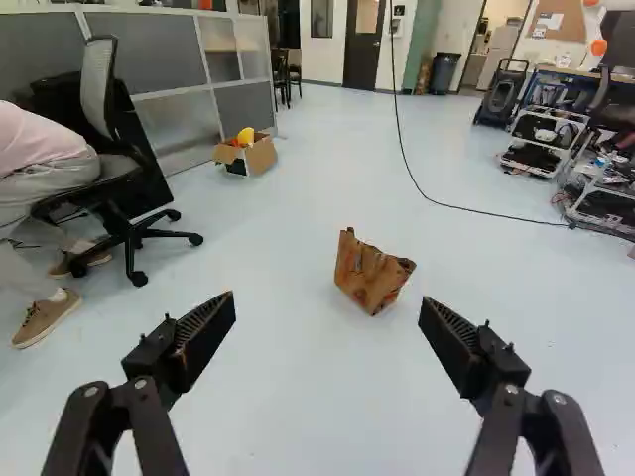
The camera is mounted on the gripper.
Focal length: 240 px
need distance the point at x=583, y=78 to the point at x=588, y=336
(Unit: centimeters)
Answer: Roughly 419.6 centimeters
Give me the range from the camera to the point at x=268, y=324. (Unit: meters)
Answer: Roughly 1.075 meters
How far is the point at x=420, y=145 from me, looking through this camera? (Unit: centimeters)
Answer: Roughly 309.4 centimeters
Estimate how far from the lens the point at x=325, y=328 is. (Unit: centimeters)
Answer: Roughly 106.8 centimeters
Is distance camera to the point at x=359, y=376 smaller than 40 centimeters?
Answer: No
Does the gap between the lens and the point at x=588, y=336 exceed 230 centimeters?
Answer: No
